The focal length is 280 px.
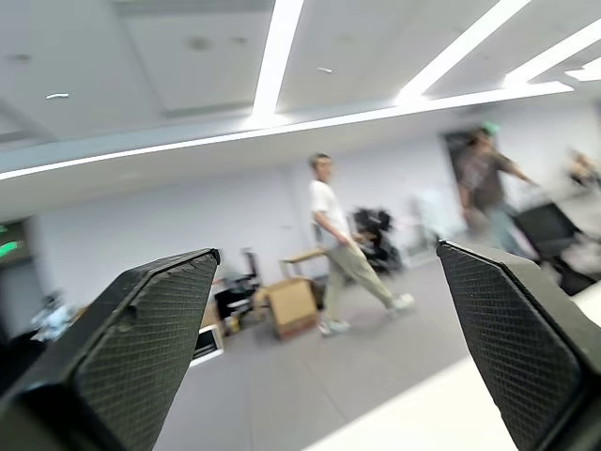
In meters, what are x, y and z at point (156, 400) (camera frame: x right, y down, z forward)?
(-0.035, 0.036, 0.064)

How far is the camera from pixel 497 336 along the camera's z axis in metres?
0.068

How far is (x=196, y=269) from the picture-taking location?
86mm

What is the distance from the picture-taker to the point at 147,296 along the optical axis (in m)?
0.064

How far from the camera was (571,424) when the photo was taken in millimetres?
50

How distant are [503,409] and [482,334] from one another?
0.68 inches

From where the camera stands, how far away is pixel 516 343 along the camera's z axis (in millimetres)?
62

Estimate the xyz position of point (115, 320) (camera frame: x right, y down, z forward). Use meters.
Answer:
(-0.038, 0.016, 0.055)

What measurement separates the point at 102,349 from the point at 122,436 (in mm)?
17

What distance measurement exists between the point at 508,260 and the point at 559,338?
22 millimetres

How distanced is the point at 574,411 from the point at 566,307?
19 millimetres

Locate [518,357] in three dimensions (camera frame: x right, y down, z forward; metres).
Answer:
(0.045, 0.025, 0.062)

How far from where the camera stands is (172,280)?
0.073 metres

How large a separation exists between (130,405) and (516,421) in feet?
0.267

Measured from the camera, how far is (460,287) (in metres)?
0.085

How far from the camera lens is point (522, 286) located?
0.062m

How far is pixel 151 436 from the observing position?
6.2 cm

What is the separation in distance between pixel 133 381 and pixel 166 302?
18mm
